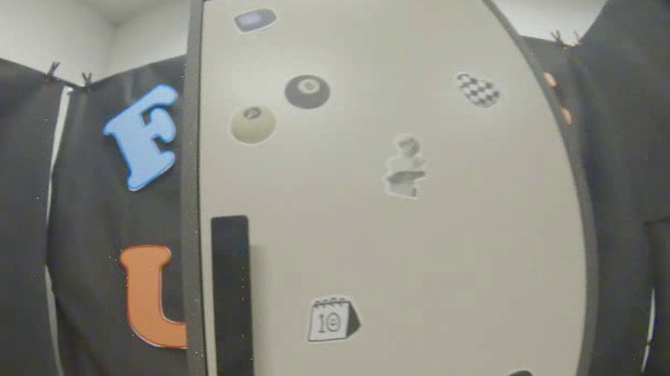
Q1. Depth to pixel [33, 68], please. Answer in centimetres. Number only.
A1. 82.5

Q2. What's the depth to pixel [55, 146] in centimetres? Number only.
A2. 90.7

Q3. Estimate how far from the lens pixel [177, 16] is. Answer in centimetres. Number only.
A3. 159.6

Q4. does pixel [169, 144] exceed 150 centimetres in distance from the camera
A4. No.

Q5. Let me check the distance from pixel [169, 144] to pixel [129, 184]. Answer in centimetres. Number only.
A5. 18.4

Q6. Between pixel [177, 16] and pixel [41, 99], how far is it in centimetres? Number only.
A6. 105.7

